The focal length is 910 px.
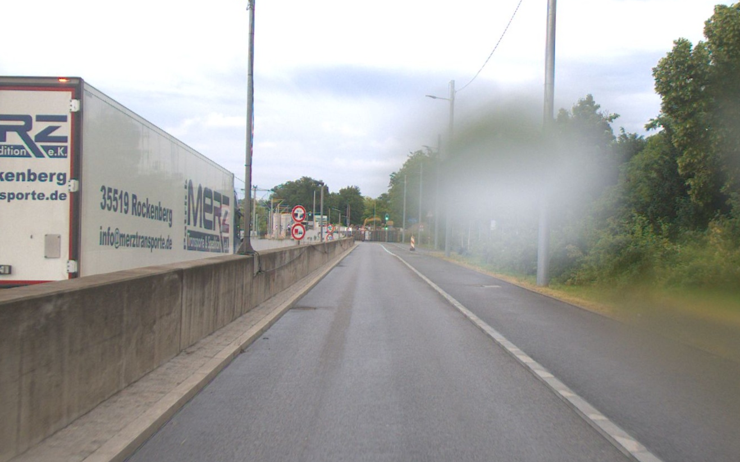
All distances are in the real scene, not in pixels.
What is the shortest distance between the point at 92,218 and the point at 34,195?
1275mm

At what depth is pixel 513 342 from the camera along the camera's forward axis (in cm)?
1203

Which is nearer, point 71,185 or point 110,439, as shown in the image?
point 110,439

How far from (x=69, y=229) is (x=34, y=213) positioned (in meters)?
0.48

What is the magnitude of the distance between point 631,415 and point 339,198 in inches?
998

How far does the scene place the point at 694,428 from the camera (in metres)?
6.72

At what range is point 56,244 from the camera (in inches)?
562

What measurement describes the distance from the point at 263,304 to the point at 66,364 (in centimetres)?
1054

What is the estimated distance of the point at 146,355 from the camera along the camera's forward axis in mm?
8778

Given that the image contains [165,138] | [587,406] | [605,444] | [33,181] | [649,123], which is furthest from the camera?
[649,123]

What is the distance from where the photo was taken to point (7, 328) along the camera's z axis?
5.36 metres

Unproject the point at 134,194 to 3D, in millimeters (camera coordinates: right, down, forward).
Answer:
(-3896, -583, 15221)

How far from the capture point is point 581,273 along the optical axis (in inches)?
1042

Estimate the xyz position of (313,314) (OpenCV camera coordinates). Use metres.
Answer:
(-1.01, 1.44, 16.50)

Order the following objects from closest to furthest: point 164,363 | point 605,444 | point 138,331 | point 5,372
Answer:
point 5,372 → point 605,444 → point 138,331 → point 164,363

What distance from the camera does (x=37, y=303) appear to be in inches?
230

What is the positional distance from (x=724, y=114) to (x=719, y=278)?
9.64 m

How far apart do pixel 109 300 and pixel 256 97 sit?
10098 mm

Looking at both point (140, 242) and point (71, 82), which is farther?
point (140, 242)

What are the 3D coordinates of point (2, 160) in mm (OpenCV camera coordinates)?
(-4706, -859, 11839)

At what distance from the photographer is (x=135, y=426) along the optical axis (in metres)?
6.57

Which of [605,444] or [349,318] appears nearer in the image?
[605,444]

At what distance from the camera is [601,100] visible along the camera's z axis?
46374 mm
